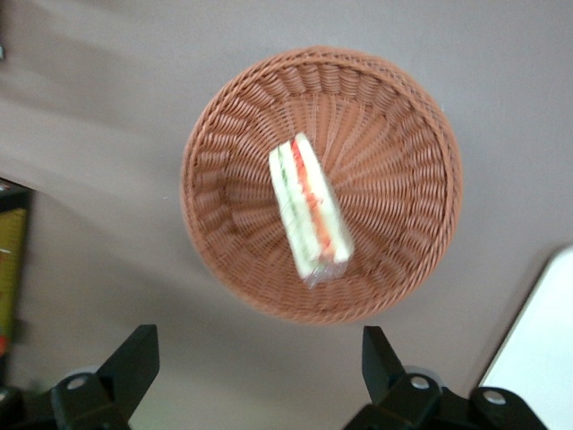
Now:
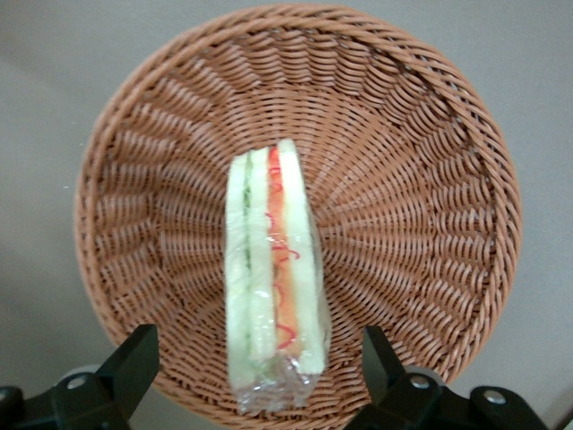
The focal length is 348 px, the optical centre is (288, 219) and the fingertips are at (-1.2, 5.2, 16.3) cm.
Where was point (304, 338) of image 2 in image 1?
[335, 243]
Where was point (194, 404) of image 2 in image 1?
[280, 313]
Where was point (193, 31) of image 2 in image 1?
[230, 83]
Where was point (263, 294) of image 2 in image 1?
[307, 225]
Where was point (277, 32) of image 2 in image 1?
[280, 70]
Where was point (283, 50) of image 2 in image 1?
[285, 79]
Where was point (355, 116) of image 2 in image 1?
[340, 107]
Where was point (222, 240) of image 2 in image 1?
[274, 205]
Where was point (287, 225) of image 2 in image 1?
[312, 186]
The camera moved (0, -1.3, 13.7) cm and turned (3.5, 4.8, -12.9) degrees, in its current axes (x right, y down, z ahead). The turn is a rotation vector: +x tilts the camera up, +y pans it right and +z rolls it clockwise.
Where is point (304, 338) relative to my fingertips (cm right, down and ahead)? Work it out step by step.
In image 1: (335, 243)
Lens distortion: small
Without the rotation = (335, 243) rotated by (-3.5, -4.8, 12.9) degrees = (297, 271)
Disparity in y = 271 - 338 = -67 px
Pixels from centre = 271 - 219 = 52 px
Depth = (focal length * move down - pixels from centre * move ahead) / disparity = (348 * (-1.3) - 52 * 13.7) / (-67) = (-452.4 - 712.4) / (-67) = -1164.8 / (-67) = 17.4 cm
Right of the camera = (x - centre x) * depth / focal length = (304 - 288) * 17.4 / 348 = 0.8 cm
Down from the camera = (y - centre y) * depth / focal length = (338 - 219) * 17.4 / 348 = 6.0 cm
Offset = (right, down, depth) - fingertips = (0.8, 6.0, 17.4) - (-1.2, 5.2, 16.3) = (2.0, 0.8, 1.1) cm
Between the fingers? maybe
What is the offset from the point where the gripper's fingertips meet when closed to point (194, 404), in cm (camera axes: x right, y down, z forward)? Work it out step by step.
In image 1: (280, 313)
Lens distortion: small
Without the rotation = (280, 313) rotated by (-3.5, -4.8, 12.9) degrees = (227, 329)
Disparity in y = 329 - 404 = -75 px
Pixels from centre = 329 - 219 = 110 px
Depth = (focal length * move down - pixels from centre * move ahead) / disparity = (348 * (-1.3) - 110 * 13.7) / (-75) = (-452.4 - 1507) / (-75) = -1959.4 / (-75) = 26.1 cm
Right of the camera = (x - centre x) * depth / focal length = (194 - 288) * 26.1 / 348 = -7.0 cm
Down from the camera = (y - centre y) * depth / focal length = (404 - 219) * 26.1 / 348 = 13.9 cm
Offset = (right, down, depth) - fingertips = (-7.0, 13.9, 26.1) - (-1.2, 5.2, 16.3) = (-5.8, 8.7, 9.8) cm
Between the fingers? no
